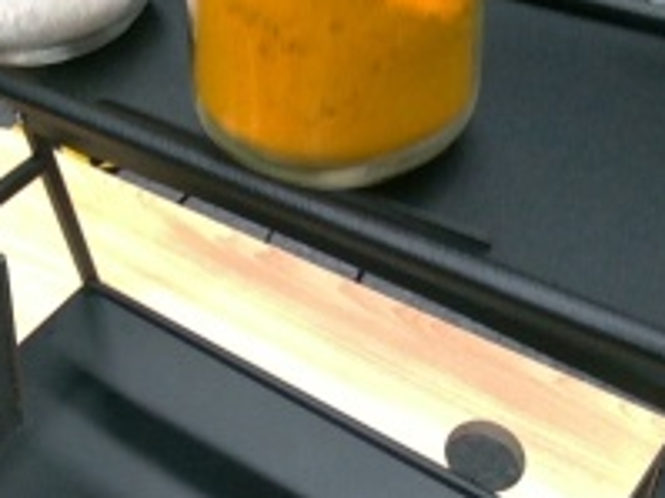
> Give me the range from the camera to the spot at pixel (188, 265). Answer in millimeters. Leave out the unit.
556
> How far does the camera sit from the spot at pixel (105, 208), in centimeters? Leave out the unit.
60.0
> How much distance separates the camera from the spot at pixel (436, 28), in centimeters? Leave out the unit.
14.9
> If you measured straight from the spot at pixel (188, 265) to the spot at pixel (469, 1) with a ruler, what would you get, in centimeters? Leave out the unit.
42.9
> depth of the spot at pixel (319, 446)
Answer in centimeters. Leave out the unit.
43.9
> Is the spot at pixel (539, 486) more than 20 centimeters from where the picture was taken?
yes
